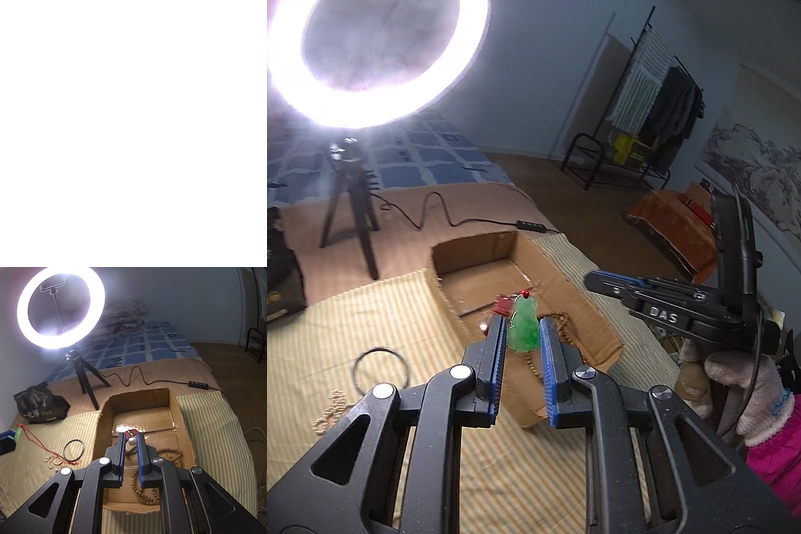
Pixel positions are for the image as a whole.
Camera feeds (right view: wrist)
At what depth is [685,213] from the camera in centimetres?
145.6

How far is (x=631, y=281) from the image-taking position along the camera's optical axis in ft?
0.691

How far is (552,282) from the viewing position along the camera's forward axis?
389 mm

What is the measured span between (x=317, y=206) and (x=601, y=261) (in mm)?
1128

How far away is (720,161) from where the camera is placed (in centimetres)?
224.7

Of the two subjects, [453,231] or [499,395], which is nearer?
[499,395]

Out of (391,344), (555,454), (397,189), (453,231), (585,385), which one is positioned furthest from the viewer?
(397,189)

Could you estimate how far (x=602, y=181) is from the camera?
2.152 m

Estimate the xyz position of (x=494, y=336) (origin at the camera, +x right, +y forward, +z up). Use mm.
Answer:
(-16, 98, -28)

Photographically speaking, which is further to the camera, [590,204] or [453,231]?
[590,204]

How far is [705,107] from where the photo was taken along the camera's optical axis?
212.3 cm

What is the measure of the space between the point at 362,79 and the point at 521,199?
1.647 feet

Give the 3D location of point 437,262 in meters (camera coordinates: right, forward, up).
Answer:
(-0.137, 0.341, 0.005)

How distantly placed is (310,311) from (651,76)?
2325 mm

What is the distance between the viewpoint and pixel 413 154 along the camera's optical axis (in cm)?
66.5

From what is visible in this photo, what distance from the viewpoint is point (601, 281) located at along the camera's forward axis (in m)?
0.222

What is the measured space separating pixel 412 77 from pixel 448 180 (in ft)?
1.332
